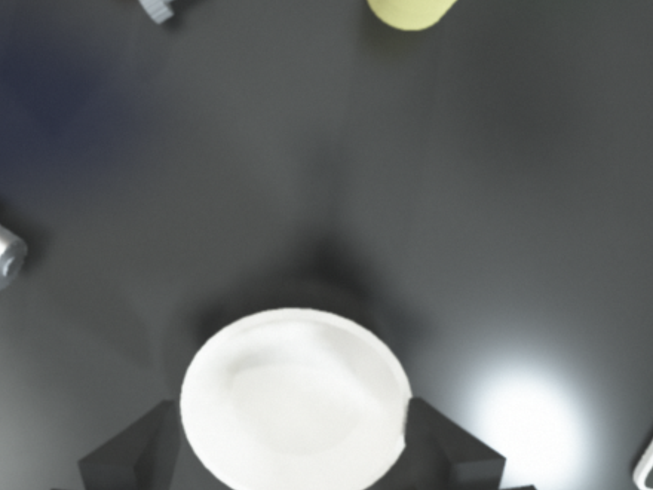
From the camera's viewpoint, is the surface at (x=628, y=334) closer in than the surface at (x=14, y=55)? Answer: no
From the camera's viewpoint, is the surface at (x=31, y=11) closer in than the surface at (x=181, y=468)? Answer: yes
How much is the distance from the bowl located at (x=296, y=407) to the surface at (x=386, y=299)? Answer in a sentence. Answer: The Euclidean distance from the bowl located at (x=296, y=407) to the surface at (x=386, y=299) measures 4.9 cm.
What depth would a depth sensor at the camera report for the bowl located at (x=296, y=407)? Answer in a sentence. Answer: Along the camera's viewing axis, the bowl located at (x=296, y=407) is 15.6 cm out.
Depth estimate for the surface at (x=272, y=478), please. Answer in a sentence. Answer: The estimated depth of the surface at (x=272, y=478) from the camera is 15.5 cm.
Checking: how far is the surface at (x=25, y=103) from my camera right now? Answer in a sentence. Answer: The image puts the surface at (x=25, y=103) at a depth of 13.9 cm.
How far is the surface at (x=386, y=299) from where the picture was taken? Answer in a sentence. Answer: In camera coordinates, the surface at (x=386, y=299) has a depth of 15.4 cm.
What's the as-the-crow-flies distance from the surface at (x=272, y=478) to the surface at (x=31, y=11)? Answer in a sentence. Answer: The real-world distance between the surface at (x=272, y=478) and the surface at (x=31, y=11) is approximately 19.4 cm.
